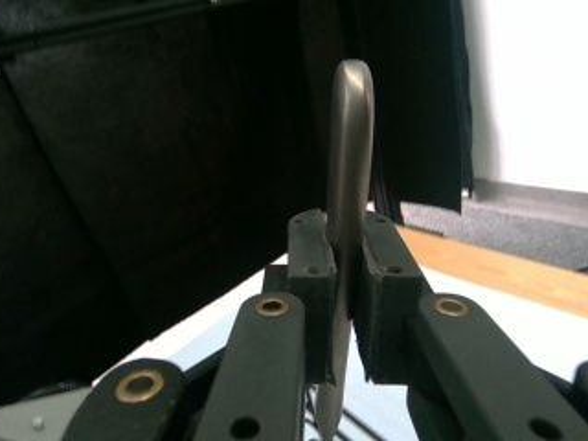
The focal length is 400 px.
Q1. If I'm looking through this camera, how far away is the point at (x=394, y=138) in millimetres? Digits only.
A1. 1491

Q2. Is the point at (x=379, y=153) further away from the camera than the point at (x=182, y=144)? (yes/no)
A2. yes

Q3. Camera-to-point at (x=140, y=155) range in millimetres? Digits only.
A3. 1113

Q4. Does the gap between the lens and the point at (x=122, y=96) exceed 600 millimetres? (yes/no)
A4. yes

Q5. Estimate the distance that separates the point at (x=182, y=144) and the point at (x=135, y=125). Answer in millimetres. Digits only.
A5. 144

